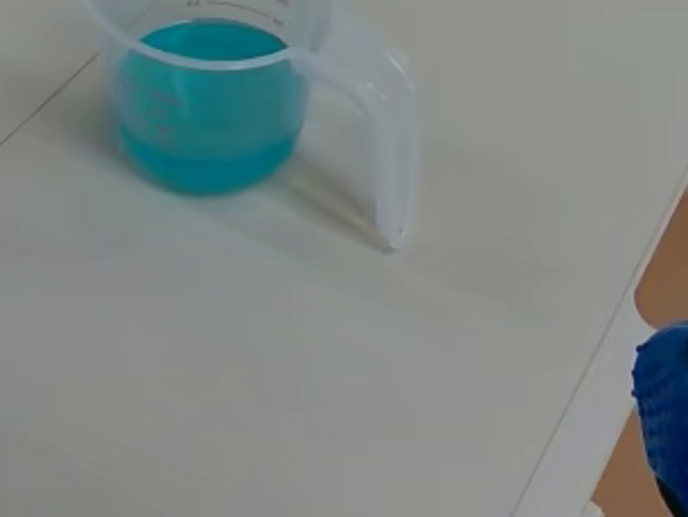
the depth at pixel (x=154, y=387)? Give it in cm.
~32 cm
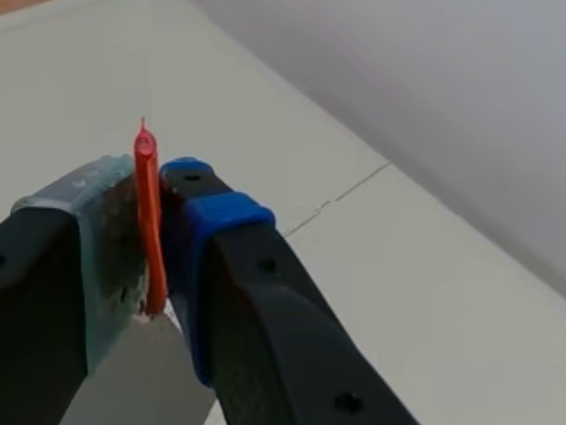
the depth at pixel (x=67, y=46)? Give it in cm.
~49 cm
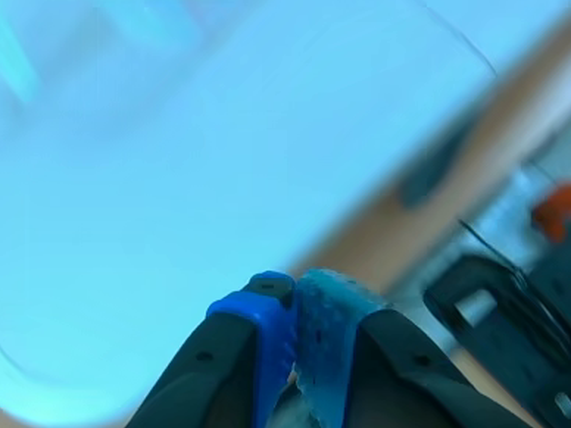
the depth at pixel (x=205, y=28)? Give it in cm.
~29 cm
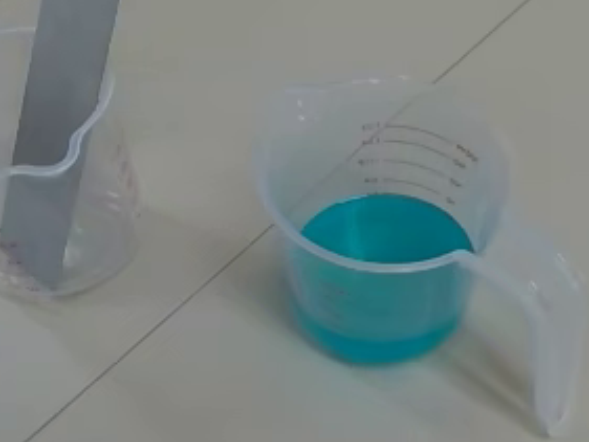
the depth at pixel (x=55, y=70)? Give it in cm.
~36 cm
